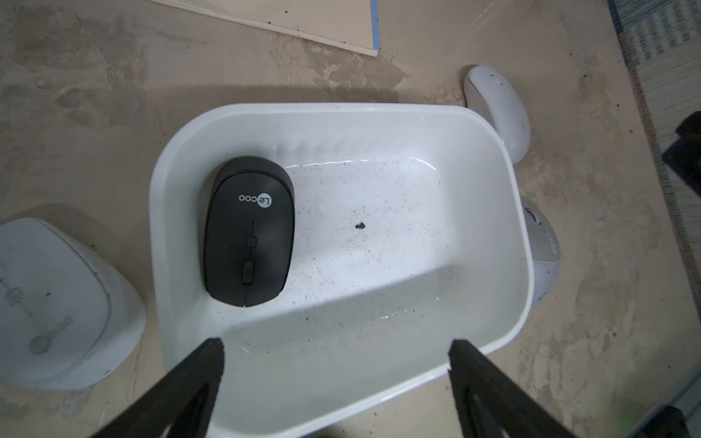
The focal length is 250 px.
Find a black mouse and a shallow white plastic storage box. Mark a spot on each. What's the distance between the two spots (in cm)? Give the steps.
Black mouse: pixel (249, 231), depth ≈ 15.5 cm
Shallow white plastic storage box: pixel (412, 281), depth ≈ 22.3 cm
Gap in the image plane ≈ 13.2 cm
Depth gap = 22.3 − 15.5 = 6.8 cm
Distance = √(gap in the image plane² + depth gap²) = √(13.2² + 6.8²) = 14.8 cm
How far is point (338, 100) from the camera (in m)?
0.222
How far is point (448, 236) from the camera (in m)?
0.242
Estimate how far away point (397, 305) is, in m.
0.216
